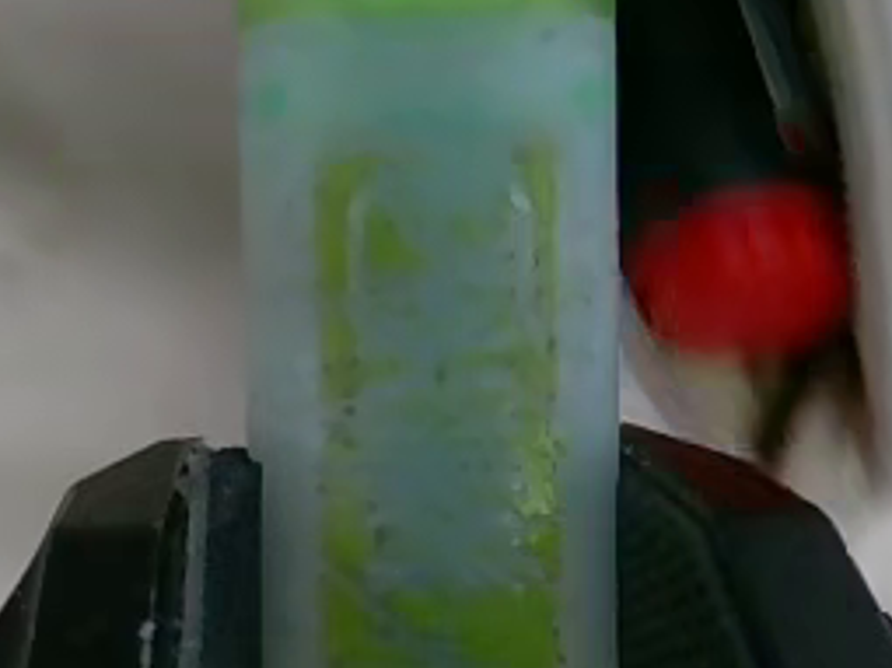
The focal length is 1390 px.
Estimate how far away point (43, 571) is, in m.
0.07
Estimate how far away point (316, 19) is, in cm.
8.8
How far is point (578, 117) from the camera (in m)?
0.09
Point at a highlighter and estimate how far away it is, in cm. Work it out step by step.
Position in the image: (421, 197)
Edge pixels: (249, 336), (616, 327)
Size in the image = sqrt((616 - 249)^2 + (336 - 327)^2) = 367 px
Physical size: about 2.4 cm
Depth = focal length * physical size / size in the image = 1390 * 2.4 / 367 = 9.1 cm
